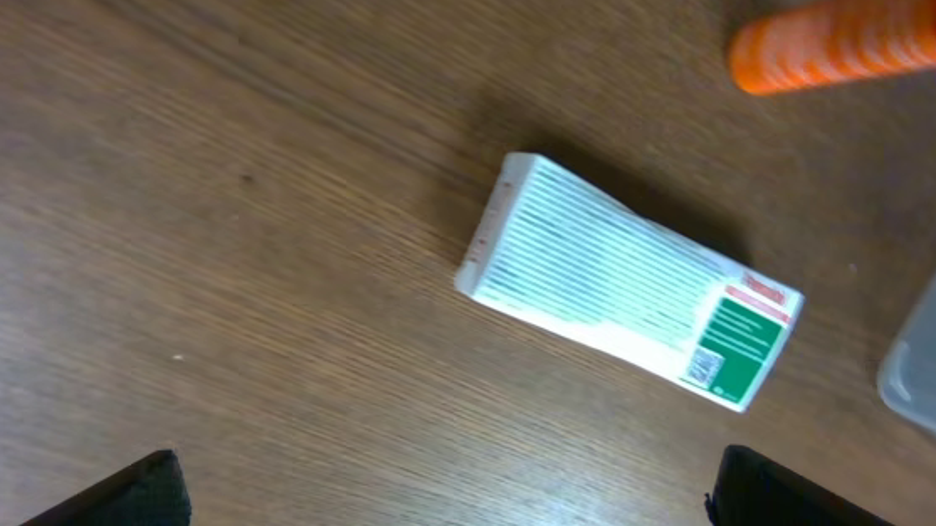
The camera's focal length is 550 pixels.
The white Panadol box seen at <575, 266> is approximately 4.7 cm in width.
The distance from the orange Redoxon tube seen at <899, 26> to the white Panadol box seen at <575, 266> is 10.7 cm.
